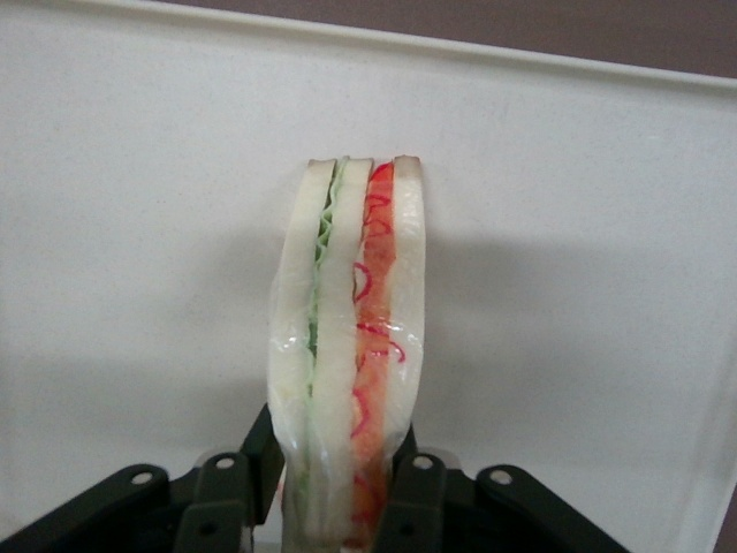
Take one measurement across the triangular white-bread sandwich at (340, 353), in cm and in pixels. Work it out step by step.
True size ~ 4.6 cm
Edge pixels: (269, 353), (423, 355)
Apparent size = sqrt((423 - 269)**2 + (355 - 353)**2) = 154 px
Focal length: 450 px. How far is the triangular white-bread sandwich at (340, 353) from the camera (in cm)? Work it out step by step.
Distance from the camera = focal length * true size / apparent size = 450 * 4.6 / 154 = 13.4 cm
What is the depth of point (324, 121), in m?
0.186
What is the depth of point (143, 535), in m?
0.102
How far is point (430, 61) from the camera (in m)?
0.181
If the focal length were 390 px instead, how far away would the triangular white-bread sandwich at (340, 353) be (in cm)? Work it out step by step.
Distance from the camera = focal length * true size / apparent size = 390 * 4.6 / 154 = 11.6 cm
